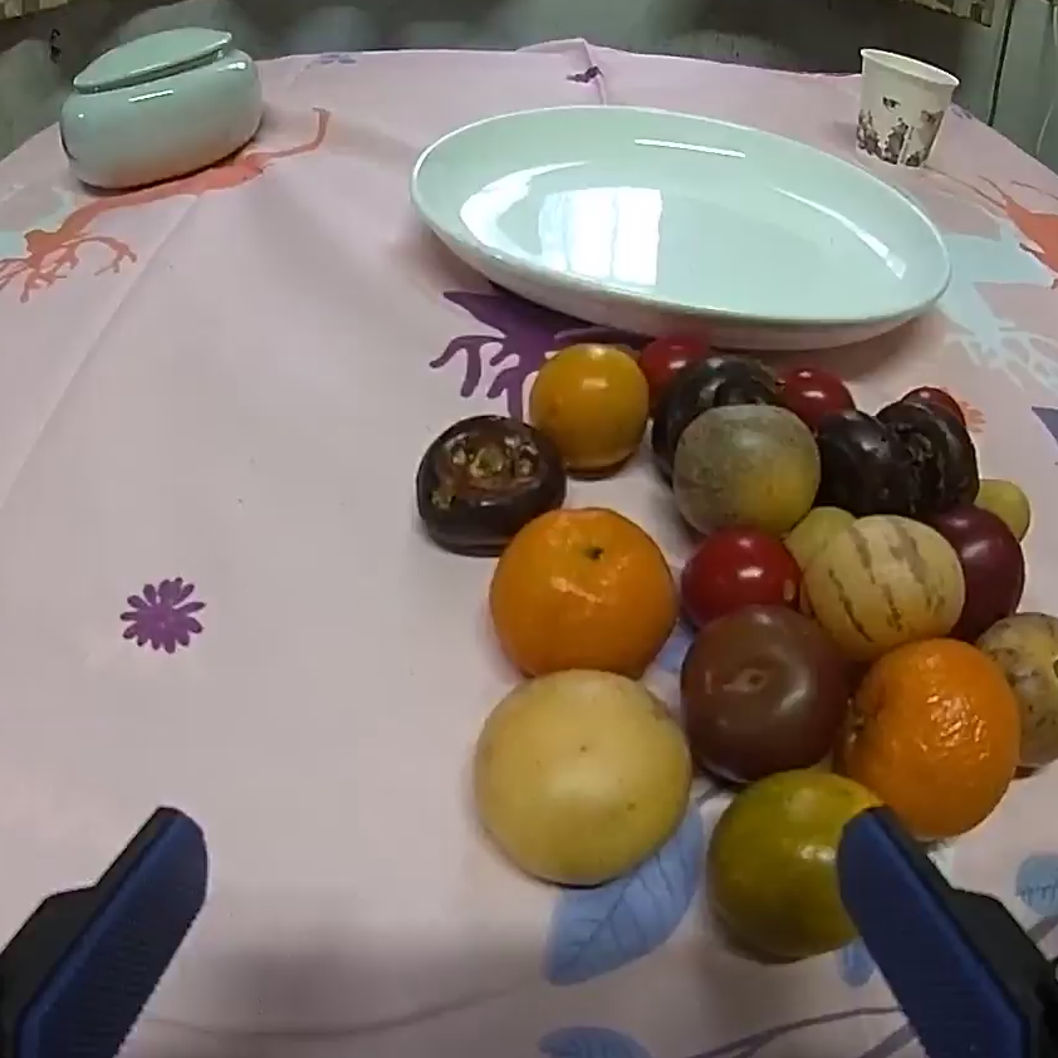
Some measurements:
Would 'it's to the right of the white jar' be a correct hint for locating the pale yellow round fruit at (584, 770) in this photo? yes
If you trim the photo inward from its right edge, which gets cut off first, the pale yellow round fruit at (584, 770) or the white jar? the pale yellow round fruit
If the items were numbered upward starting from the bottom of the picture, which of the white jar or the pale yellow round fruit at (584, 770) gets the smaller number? the pale yellow round fruit
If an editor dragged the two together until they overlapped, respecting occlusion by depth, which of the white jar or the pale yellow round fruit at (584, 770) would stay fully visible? the pale yellow round fruit
